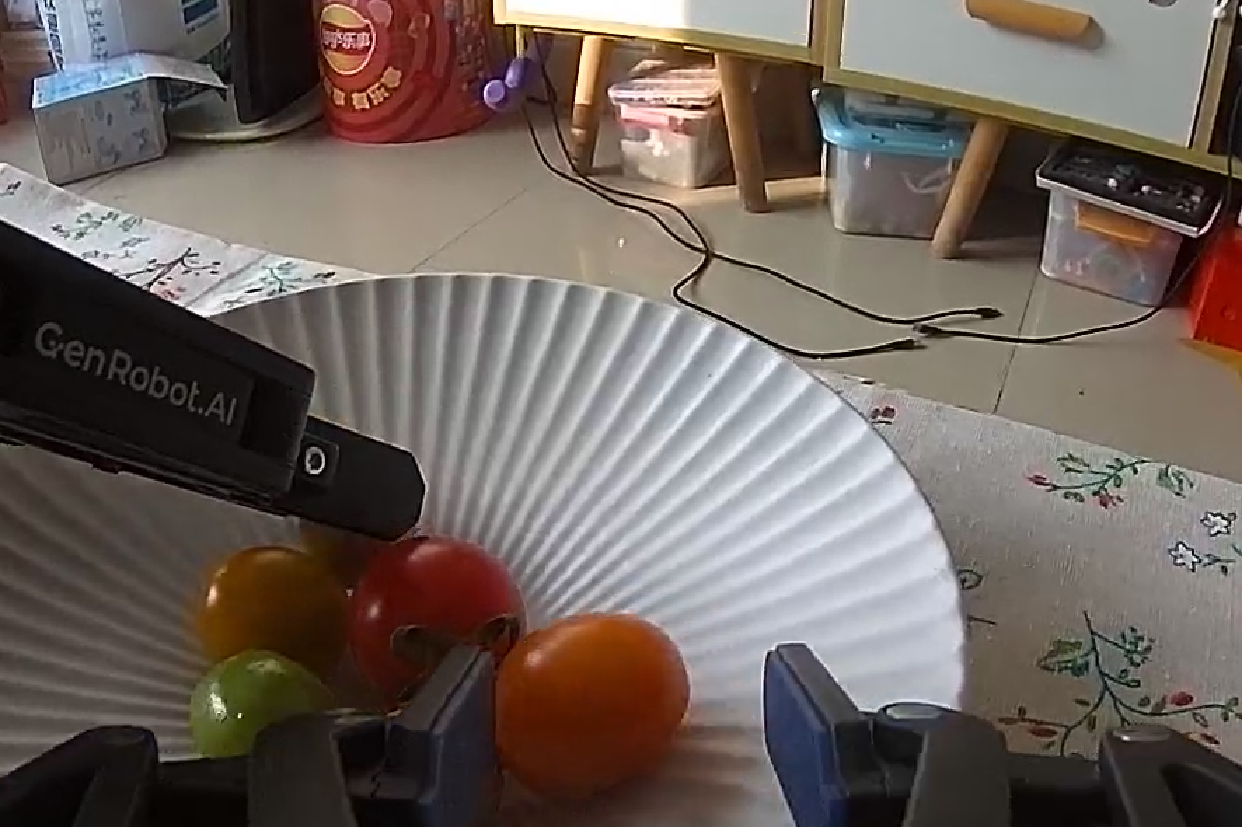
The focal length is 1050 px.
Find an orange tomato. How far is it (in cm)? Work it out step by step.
Pixel: (593, 691)
Endpoints: (592, 614), (592, 791)
Span in pixels = 791 − 614 = 177 px
Physical span ≈ 3.0 cm
Distance = focal length × physical span ÷ span in pixels = 1050 × 3.0 ÷ 177 = 17.8 cm
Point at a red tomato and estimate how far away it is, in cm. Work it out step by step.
Pixel: (422, 597)
Endpoints: (349, 635), (512, 578)
Span in pixels = √((512 − 349)² + (635 − 578)²) = 173 px
Physical span ≈ 3.2 cm
Distance = focal length × physical span ÷ span in pixels = 1050 × 3.2 ÷ 173 = 19.4 cm
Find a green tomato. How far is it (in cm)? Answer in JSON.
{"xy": [243, 691], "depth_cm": 17.1}
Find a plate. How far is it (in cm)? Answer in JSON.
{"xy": [648, 464], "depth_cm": 23.2}
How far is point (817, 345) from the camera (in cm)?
94.0
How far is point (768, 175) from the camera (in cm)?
117.5
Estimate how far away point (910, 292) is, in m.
1.018
